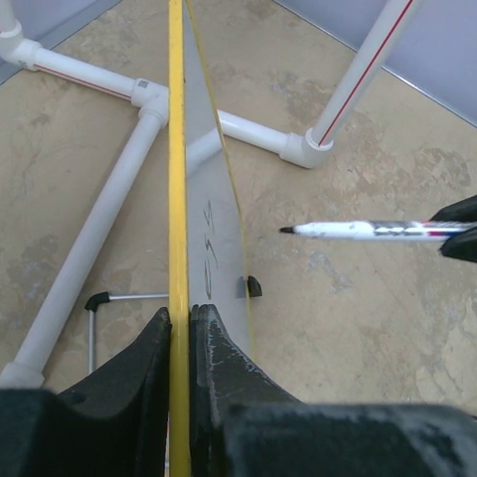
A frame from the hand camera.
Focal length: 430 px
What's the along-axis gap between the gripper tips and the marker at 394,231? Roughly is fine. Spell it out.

Two inches.

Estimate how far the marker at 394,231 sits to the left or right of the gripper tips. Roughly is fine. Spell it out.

Right four inches.

